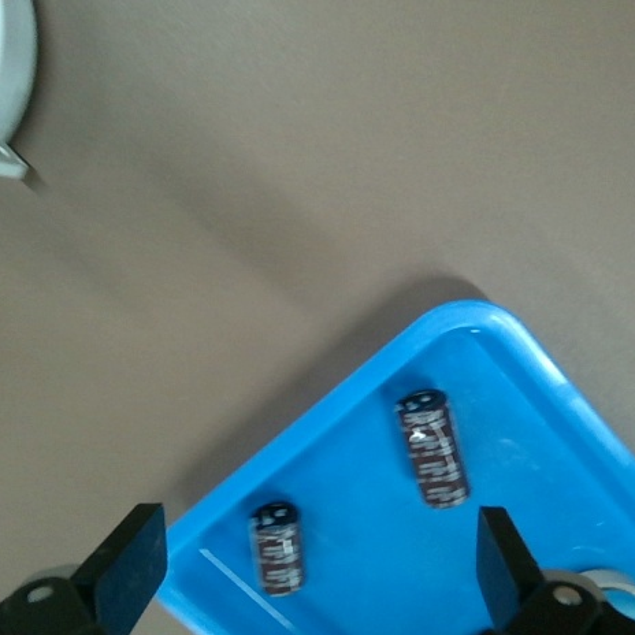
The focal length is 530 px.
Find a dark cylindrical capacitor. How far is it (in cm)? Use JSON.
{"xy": [424, 413], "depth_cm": 27.4}
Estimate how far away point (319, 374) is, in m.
0.303
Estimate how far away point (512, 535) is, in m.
0.130
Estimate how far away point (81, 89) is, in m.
0.263
